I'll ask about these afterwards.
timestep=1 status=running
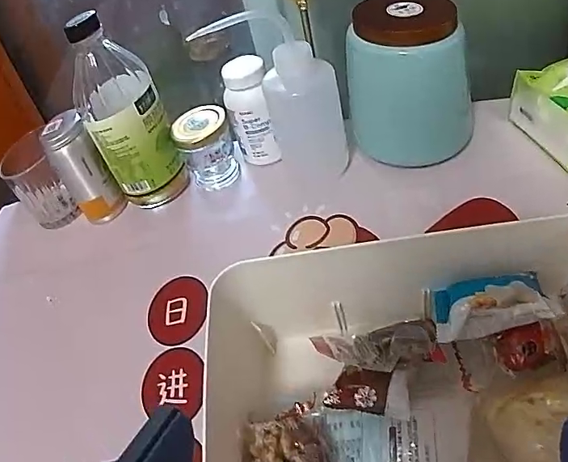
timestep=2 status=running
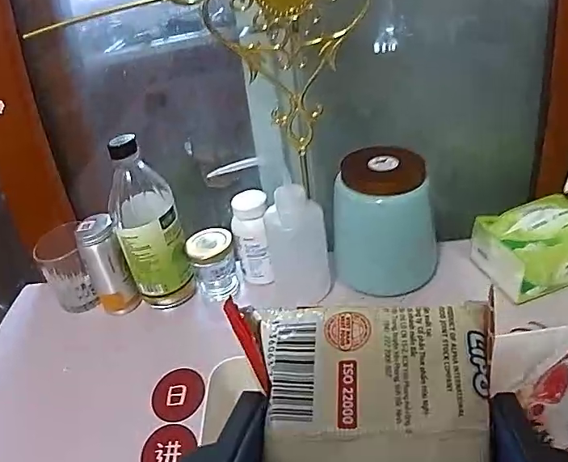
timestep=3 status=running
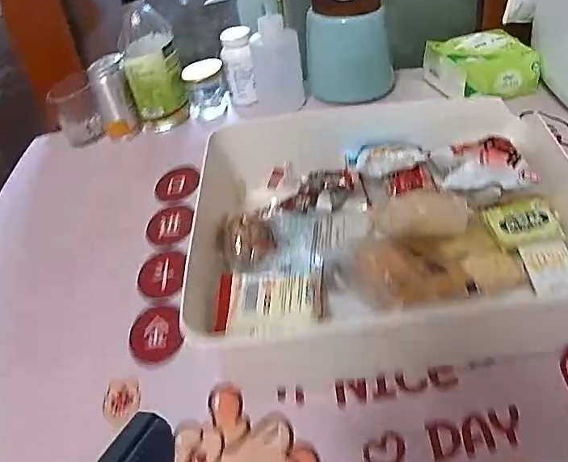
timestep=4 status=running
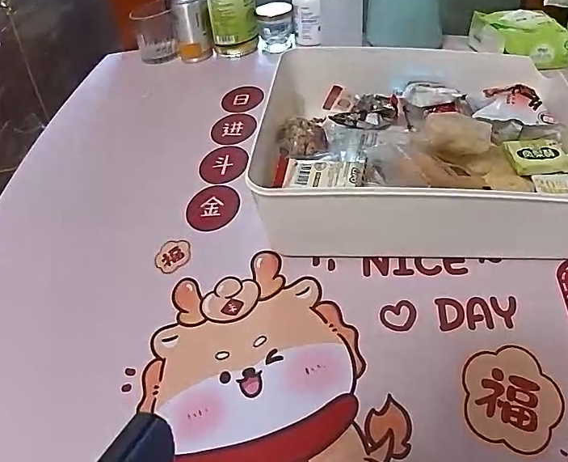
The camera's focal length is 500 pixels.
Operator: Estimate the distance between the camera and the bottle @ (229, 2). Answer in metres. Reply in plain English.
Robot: Measured from the camera, the bottle @ (229, 2) is 0.66 metres away.
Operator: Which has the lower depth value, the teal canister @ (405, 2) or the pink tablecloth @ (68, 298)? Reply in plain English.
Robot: Between the pink tablecloth @ (68, 298) and the teal canister @ (405, 2), the nearer to the camera turns out to be the pink tablecloth.
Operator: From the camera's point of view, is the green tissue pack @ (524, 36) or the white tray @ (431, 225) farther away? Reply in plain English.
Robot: When the white tray @ (431, 225) and the green tissue pack @ (524, 36) are compared by camera distance, the farther is the green tissue pack.
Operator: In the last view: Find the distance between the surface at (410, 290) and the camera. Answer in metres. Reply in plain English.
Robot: The surface at (410, 290) has a depth from the camera of 0.41 metres.
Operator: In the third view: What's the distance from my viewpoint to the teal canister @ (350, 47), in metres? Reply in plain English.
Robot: The teal canister @ (350, 47) lies at roughly 0.58 metres from the camera.
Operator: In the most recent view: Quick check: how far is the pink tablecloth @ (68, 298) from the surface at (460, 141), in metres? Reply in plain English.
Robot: The real-world distance between the pink tablecloth @ (68, 298) and the surface at (460, 141) is approximately 0.40 metres.
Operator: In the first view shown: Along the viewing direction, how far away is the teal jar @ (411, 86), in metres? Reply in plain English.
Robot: The distance between the camera and the teal jar @ (411, 86) comes out to 0.38 metres.
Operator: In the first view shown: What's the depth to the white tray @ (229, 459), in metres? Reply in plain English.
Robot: Relative to the camera, the white tray @ (229, 459) sits at a depth of 0.24 metres.
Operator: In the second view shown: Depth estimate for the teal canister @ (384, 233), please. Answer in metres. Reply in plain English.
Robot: From where the picture was taken, the teal canister @ (384, 233) is about 0.49 metres away.
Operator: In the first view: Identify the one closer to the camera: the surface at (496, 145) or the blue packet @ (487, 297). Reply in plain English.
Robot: Between the surface at (496, 145) and the blue packet @ (487, 297), the one closer to the camera is the blue packet @ (487, 297).
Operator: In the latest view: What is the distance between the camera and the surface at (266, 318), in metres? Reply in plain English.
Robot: Seen from the camera, the surface at (266, 318) lies at a depth of 0.41 metres.
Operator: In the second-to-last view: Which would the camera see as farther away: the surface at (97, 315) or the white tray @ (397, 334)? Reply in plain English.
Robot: Of the two, the surface at (97, 315) and the white tray @ (397, 334), the farther is the surface at (97, 315).
